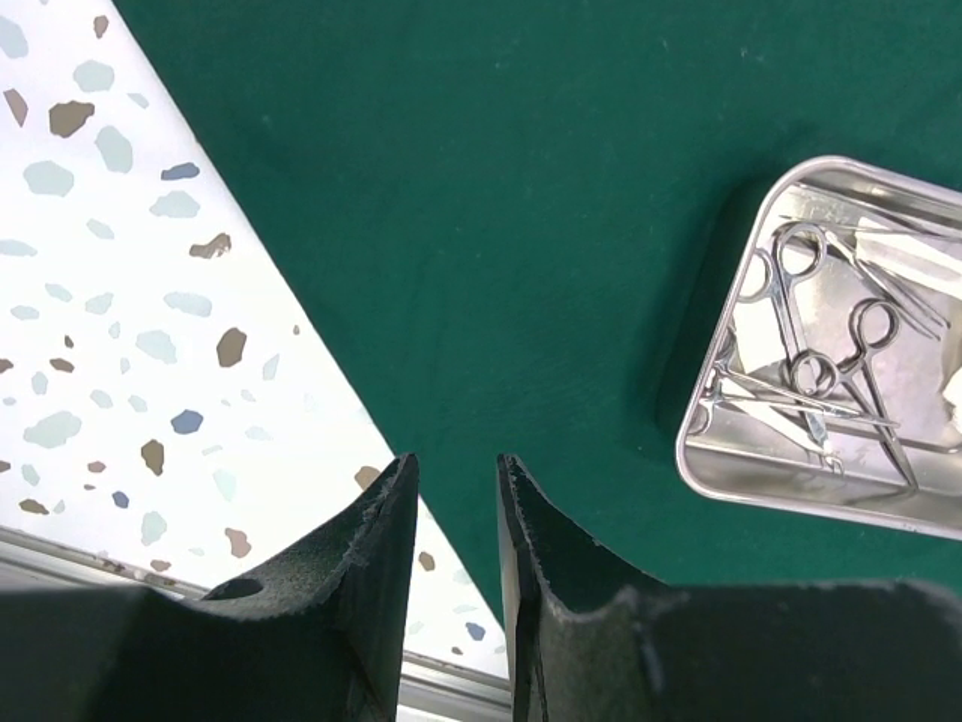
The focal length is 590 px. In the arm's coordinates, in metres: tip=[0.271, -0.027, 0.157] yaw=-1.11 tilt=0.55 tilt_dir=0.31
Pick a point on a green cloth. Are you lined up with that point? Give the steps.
Green cloth: at (489, 188)
Spot straight below the gripper: (442, 328)
Gap right in the image ≈ 0.022 m
Gap up in the image ≈ 0.064 m
Image right, in the arm's axes = (cos(yaw), sin(yaw)) = (cos(-1.11), sin(-1.11)) = (0.445, -0.896)
Image up, in the arm's axes = (-sin(yaw), cos(yaw)) = (0.896, 0.445)
Move = gap right · image right + gap up · image up = 0.022 · (0.445, -0.896) + 0.064 · (0.896, 0.445) = (0.067, 0.009) m
Goal = tip + move = (0.271, -0.027) + (0.067, 0.009) = (0.338, -0.018) m
Length of the move = √(0.067² + 0.009²) = 0.068 m
Lined up (within 0.02 m)? 0.068 ≥ 0.02, so no
